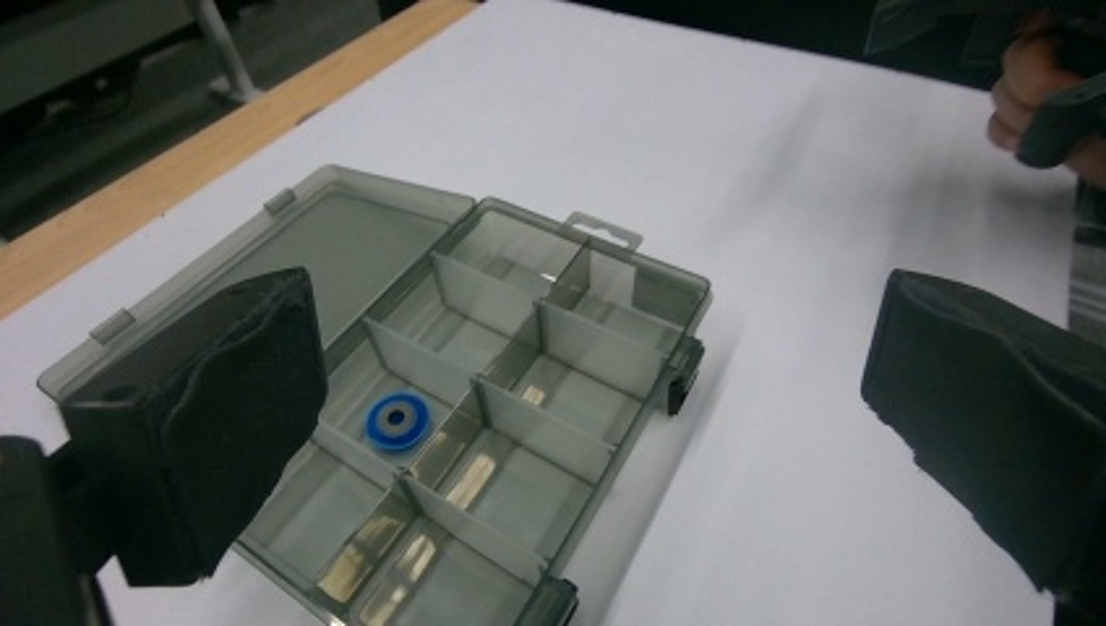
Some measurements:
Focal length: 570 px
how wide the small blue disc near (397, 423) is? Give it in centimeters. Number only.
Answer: 3.0
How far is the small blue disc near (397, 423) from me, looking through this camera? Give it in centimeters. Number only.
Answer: 26.3
